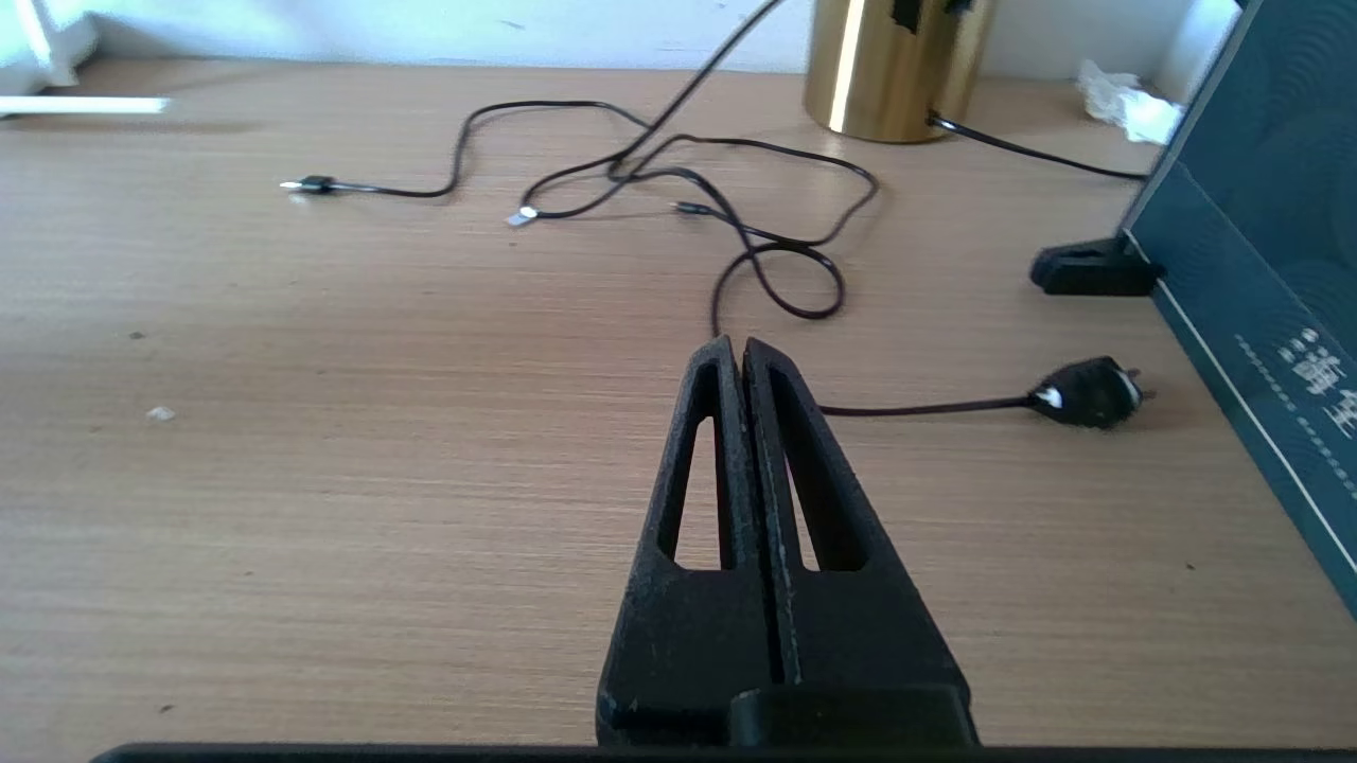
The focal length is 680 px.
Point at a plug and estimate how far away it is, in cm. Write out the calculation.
Pixel: (1090, 395)
Endpoints: (1036, 410), (1135, 384)
Apparent size = √((1135 - 1036)² + (410 - 384)²) = 102 px
Physical size ≈ 4.4 cm
Distance = focal length · physical size / apparent size = 680 · 4.4 / 102 = 29.3 cm
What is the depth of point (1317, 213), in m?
0.28
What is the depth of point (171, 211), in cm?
41.5
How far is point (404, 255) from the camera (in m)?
0.39
